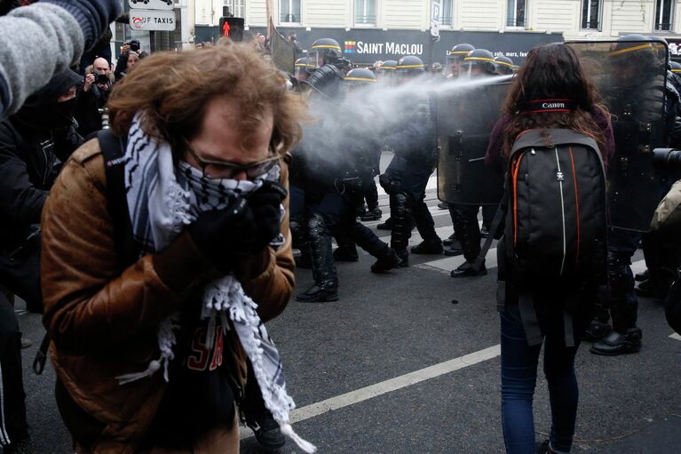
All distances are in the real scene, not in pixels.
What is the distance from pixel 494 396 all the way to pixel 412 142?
3.73 metres

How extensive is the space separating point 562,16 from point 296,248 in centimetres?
2918

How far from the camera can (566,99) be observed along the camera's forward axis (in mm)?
2822

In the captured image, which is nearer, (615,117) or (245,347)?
(245,347)

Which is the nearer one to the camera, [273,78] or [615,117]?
[273,78]

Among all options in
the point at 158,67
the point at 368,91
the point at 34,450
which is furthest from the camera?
the point at 368,91

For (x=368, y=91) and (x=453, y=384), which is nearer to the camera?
(x=453, y=384)

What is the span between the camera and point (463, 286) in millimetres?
6395

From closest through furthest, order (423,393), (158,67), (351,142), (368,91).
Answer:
1. (158,67)
2. (423,393)
3. (351,142)
4. (368,91)

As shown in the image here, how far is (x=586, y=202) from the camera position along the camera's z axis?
266 cm

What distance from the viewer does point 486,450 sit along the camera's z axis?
340cm

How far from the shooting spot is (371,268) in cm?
694

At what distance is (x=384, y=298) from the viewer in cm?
598

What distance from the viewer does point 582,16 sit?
110 ft

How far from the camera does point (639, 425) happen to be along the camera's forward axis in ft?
12.1

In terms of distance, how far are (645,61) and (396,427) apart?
9.06ft

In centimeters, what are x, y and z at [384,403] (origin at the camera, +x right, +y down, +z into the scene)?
(25, 98, 390)

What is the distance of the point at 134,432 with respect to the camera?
1.71 meters

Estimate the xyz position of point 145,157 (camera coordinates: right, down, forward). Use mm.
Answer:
(-433, -154, 1566)

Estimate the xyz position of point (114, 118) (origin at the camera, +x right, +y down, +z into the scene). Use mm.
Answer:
(-532, -255, 1661)

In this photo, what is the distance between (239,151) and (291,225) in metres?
5.69

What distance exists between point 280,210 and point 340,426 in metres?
2.23

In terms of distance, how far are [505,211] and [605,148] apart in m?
0.52
